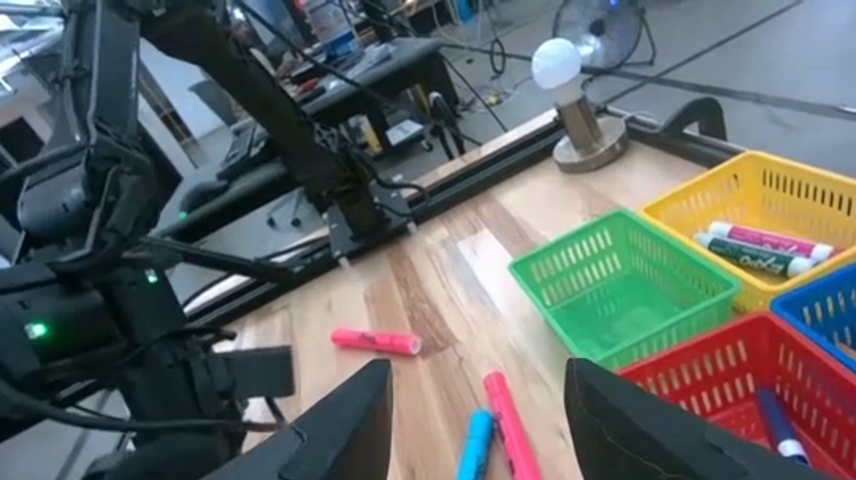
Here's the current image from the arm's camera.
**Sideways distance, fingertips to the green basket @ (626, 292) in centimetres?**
15.9 centimeters to the right

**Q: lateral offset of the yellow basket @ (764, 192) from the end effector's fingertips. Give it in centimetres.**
26.9 centimeters to the right

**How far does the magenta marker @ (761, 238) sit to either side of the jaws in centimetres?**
24.6 centimeters to the right

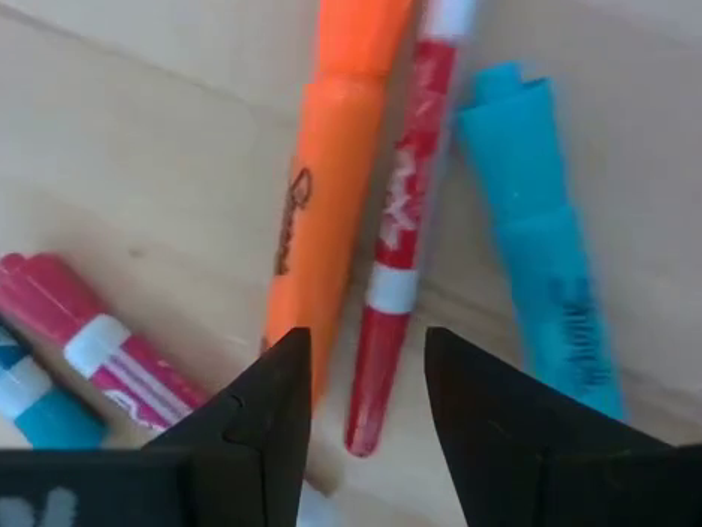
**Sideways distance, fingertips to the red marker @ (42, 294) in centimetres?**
8.5 centimeters to the left

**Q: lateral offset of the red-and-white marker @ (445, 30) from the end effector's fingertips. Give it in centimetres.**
1.2 centimeters to the right

